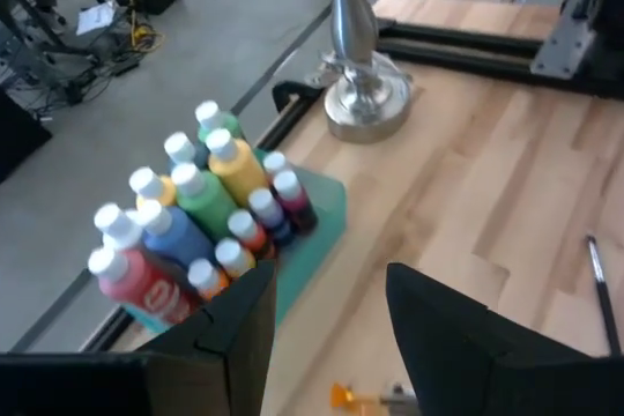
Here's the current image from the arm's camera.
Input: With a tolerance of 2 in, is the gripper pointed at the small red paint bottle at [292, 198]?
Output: No
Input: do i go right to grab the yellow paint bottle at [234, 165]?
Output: No
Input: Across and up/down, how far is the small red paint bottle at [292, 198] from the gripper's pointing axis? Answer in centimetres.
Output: Left 1.7 cm, down 7.6 cm
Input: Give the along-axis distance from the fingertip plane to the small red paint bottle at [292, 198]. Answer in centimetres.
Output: About 31.1 cm
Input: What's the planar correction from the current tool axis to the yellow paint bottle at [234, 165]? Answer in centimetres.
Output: Left 8.0 cm, down 3.6 cm
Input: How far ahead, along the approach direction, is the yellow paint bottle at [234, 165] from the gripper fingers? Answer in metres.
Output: About 0.298 m
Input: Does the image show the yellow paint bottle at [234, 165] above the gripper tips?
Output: Yes
